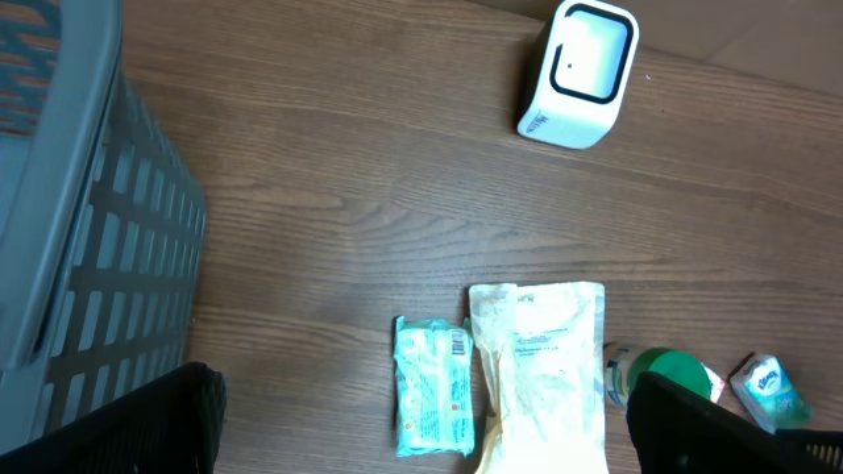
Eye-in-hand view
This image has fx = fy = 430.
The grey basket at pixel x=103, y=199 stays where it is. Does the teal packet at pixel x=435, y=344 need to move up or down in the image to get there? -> up
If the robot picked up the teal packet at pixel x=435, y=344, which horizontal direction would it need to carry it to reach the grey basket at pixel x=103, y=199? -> left
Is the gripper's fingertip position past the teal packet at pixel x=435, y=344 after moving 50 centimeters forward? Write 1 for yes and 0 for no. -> 1
